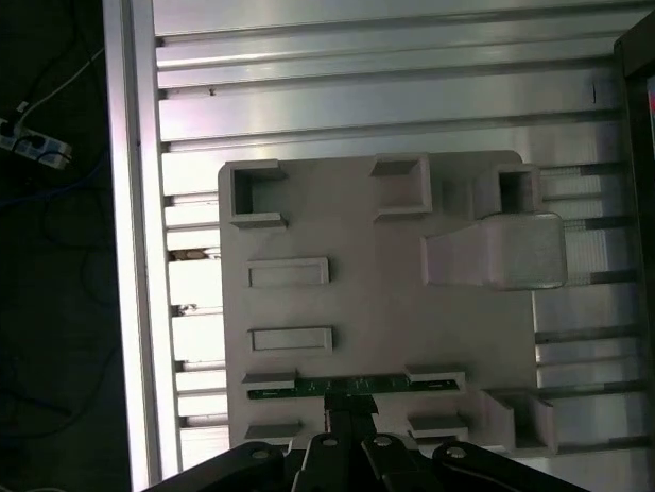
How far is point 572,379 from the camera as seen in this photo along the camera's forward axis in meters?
0.30

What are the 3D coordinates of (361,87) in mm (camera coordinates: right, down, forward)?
(25, -116, 310)

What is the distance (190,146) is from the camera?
1.015 feet

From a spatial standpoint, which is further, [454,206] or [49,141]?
[49,141]

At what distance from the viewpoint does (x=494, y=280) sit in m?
0.16

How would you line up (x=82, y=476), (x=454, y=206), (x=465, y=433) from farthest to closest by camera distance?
(x=82, y=476) → (x=454, y=206) → (x=465, y=433)

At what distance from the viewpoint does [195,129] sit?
1.010ft

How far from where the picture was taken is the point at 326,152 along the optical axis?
30.6 cm

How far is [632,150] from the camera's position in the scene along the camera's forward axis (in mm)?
290

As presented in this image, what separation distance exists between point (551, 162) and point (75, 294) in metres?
1.18

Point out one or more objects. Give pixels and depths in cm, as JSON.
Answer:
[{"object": "power strip", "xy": [28, 139], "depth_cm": 110.6}, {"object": "grey holder tray", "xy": [377, 308], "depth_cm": 29.4}]

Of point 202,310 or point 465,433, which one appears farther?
point 202,310

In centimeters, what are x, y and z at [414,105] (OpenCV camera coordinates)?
(6.4, -10.2, 30.9)

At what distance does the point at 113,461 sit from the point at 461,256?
4.069 ft

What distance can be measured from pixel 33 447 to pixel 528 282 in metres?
1.38

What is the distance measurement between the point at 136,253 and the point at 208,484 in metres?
0.24

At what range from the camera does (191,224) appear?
0.30m

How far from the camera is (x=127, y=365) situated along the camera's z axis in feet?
0.98
